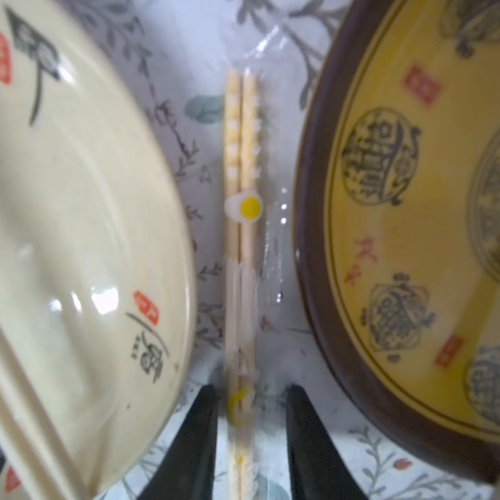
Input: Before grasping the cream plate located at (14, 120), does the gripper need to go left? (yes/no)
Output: Yes
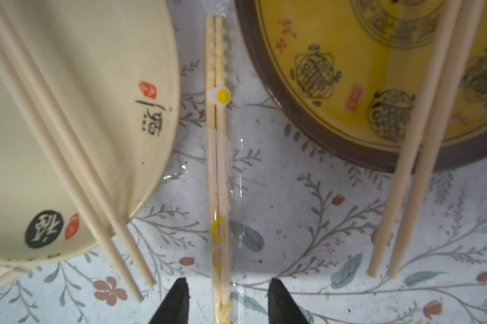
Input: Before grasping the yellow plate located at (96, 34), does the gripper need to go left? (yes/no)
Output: Yes
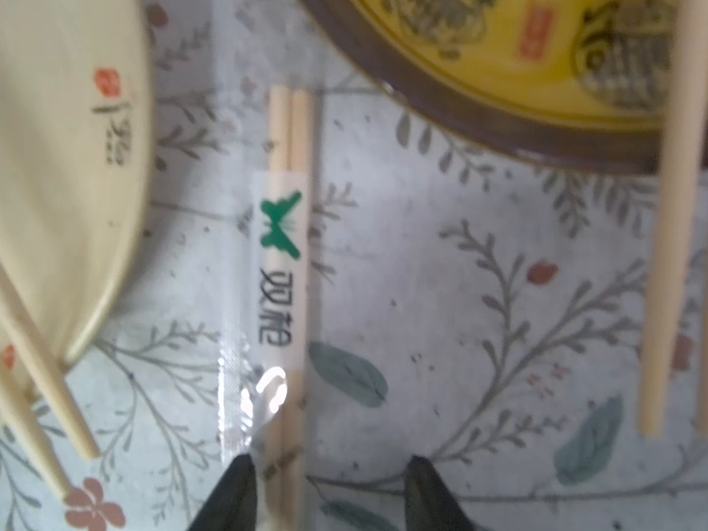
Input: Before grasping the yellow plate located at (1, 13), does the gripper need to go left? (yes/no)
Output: Yes
